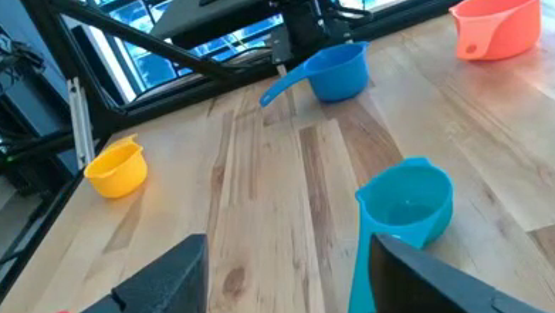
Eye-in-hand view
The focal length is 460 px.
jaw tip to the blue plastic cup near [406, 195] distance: 23.9 cm
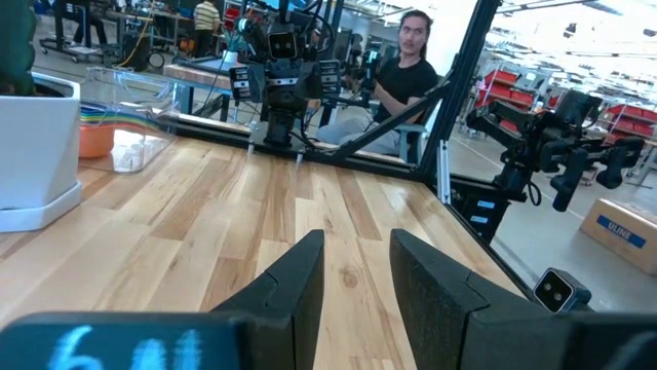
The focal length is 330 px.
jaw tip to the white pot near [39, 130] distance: 35.6 cm
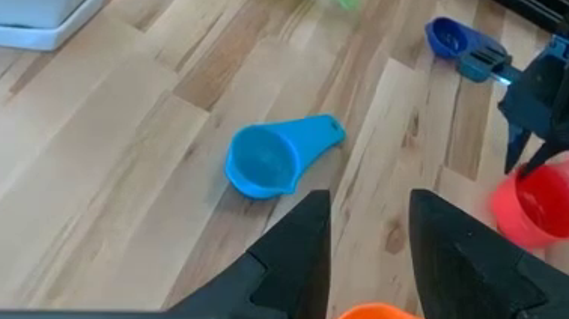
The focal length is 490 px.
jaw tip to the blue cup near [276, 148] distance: 31.2 cm
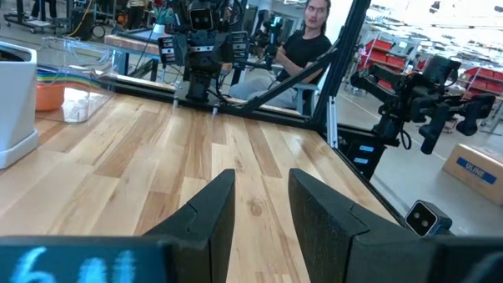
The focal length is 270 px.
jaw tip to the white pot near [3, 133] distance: 37.8 cm
